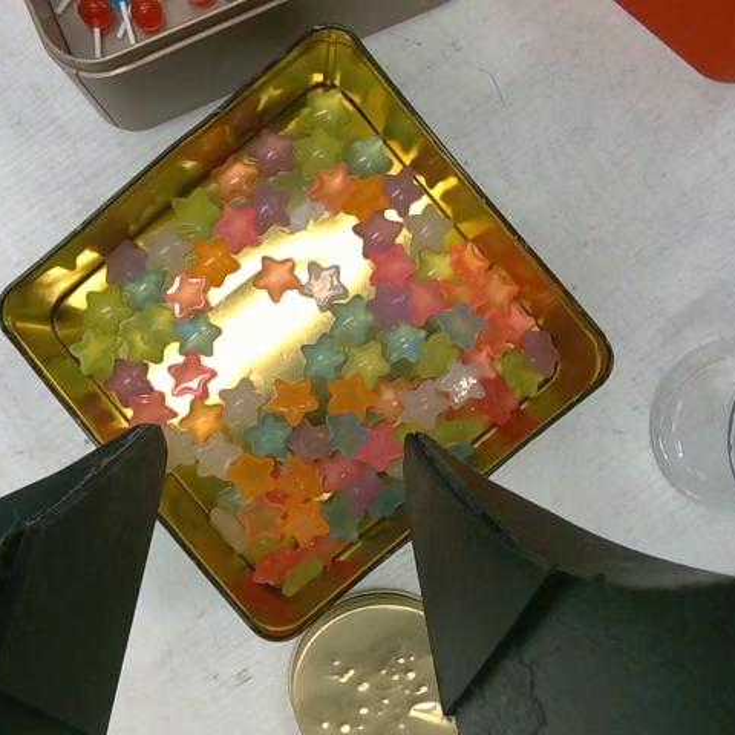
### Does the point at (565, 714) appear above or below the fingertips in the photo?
below

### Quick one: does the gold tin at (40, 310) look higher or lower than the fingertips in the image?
higher

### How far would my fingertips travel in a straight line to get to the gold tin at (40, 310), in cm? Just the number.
14.9

